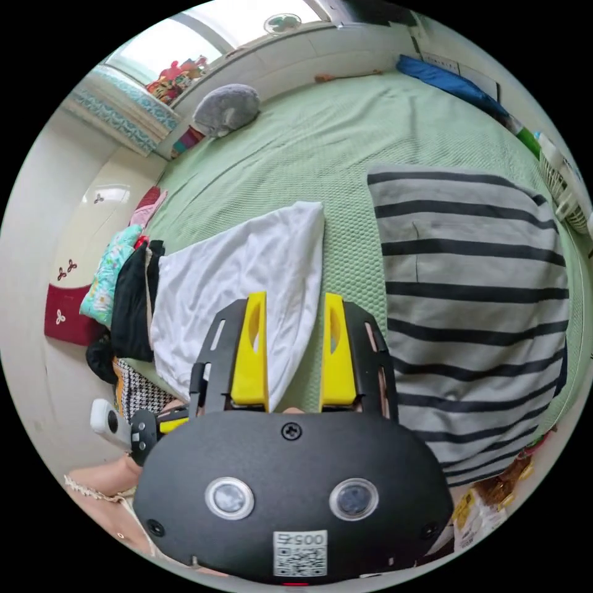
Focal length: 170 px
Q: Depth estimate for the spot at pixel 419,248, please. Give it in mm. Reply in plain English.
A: Depth: 108 mm.
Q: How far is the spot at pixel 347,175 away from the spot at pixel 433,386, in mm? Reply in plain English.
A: About 302 mm apart.
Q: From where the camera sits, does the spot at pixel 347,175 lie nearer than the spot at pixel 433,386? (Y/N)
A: N
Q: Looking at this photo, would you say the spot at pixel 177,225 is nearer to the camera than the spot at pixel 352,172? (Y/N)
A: N
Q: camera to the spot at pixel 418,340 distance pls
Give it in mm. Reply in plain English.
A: The spot at pixel 418,340 sits about 112 mm away.
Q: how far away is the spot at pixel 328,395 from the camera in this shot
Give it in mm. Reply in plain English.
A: 61 mm.
